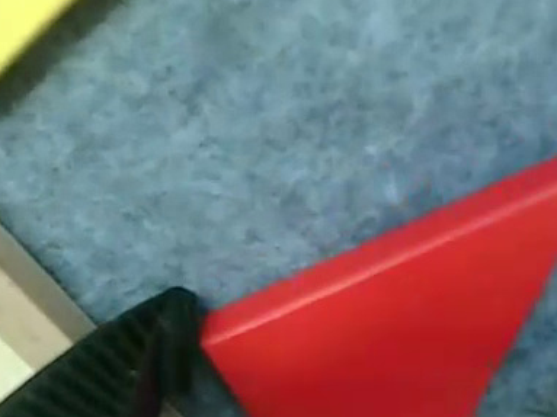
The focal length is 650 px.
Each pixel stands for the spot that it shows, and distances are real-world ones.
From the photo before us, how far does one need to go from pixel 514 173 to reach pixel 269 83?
0.132 feet

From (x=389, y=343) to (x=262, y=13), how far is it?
5.5 cm

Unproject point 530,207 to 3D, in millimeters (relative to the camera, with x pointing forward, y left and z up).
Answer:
(98, -36, 0)

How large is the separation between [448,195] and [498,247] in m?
0.012

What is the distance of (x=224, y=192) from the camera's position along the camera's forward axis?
0.106 metres

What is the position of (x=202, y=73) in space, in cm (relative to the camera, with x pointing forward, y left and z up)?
(9.7, 1.1, 2.0)

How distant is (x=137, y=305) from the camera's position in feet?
0.351

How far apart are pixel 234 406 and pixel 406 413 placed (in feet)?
0.104

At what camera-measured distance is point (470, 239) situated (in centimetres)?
10.0

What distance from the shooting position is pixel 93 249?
0.360 feet

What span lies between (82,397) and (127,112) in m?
0.042

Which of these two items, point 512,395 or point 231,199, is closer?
point 231,199

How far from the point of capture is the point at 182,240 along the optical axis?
11.0 centimetres

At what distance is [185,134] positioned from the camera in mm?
101

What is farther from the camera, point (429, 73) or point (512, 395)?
point (512, 395)

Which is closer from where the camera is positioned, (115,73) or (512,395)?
(115,73)

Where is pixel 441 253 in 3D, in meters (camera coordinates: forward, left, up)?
(0.101, -0.024, -0.007)

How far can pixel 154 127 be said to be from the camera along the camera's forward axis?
0.101 meters

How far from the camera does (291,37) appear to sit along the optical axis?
0.315ft

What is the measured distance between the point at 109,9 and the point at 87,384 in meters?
0.054

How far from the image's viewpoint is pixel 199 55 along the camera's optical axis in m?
0.096
